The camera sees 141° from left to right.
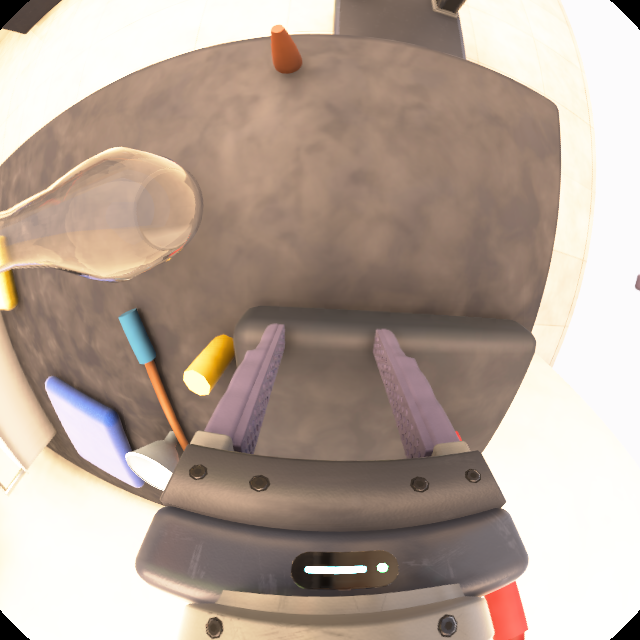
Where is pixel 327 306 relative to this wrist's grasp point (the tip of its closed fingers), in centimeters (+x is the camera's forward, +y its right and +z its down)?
(4.5, 0.0, -2.3)

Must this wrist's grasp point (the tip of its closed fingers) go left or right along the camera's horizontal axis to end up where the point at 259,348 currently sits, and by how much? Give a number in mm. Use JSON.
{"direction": "left", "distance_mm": 38}

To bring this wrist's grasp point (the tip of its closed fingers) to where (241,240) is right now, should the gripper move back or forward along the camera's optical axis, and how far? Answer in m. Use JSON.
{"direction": "forward", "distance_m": 0.024}

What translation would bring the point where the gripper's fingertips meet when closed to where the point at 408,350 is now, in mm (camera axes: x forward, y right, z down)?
(3, 54, 9)

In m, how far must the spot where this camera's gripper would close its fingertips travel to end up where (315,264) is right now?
0.064

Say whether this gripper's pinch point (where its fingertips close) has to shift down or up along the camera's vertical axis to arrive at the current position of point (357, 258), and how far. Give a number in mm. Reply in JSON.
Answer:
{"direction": "up", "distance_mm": 59}

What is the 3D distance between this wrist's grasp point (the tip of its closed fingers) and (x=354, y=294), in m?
0.056

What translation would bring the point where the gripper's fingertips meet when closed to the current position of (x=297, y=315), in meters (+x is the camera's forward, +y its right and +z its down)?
(0.018, -0.022, -0.015)

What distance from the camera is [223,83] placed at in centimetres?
13.6

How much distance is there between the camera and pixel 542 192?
15.8cm

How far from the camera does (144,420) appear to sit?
0.950 ft

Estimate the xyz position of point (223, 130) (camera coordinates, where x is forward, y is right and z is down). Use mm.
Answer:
(155, -75, -147)

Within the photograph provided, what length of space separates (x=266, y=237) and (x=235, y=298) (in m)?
0.059

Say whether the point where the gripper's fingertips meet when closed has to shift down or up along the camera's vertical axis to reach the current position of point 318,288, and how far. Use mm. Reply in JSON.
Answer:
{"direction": "up", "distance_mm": 37}

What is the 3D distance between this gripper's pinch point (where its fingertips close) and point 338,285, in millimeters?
55

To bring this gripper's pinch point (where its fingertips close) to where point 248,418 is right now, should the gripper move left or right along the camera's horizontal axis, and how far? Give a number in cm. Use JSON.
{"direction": "left", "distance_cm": 3.1}

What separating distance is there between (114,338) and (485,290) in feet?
1.285

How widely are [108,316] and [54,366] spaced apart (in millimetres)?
228

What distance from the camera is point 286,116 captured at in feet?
0.496

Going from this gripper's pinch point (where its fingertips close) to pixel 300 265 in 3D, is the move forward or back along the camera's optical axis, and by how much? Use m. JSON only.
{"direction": "forward", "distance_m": 0.032}
